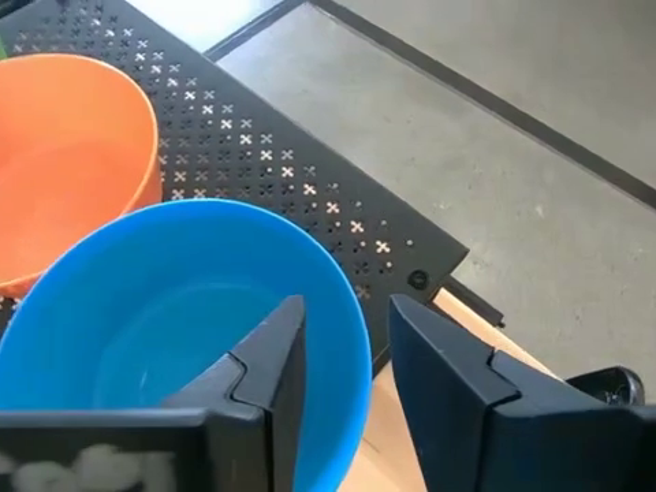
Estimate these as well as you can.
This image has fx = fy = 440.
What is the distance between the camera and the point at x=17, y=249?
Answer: 210 millimetres
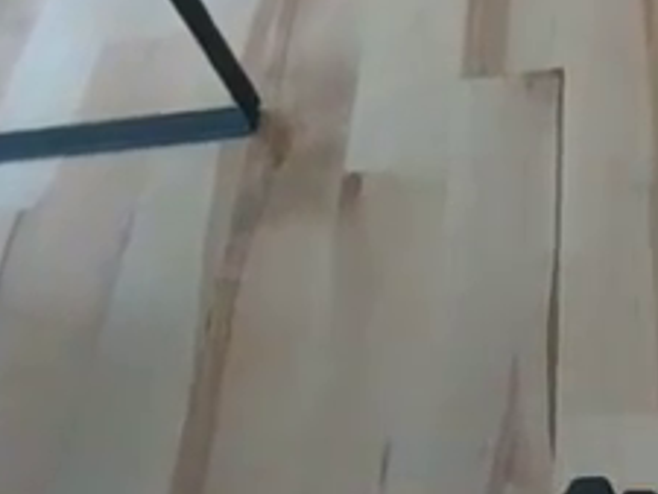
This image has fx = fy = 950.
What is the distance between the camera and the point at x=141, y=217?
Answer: 411 millimetres
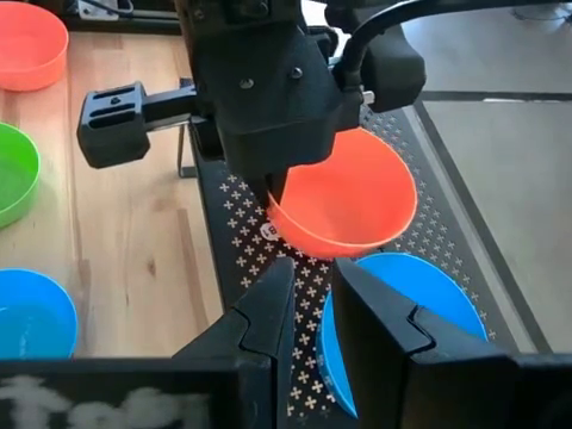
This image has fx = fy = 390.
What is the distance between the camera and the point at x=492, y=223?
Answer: 1894 millimetres
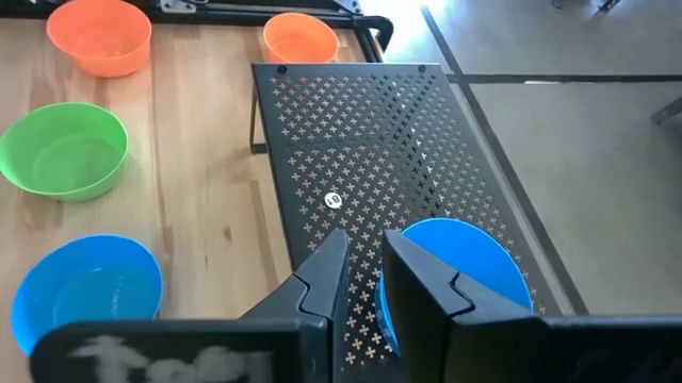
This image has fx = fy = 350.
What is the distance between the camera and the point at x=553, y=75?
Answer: 2479 millimetres
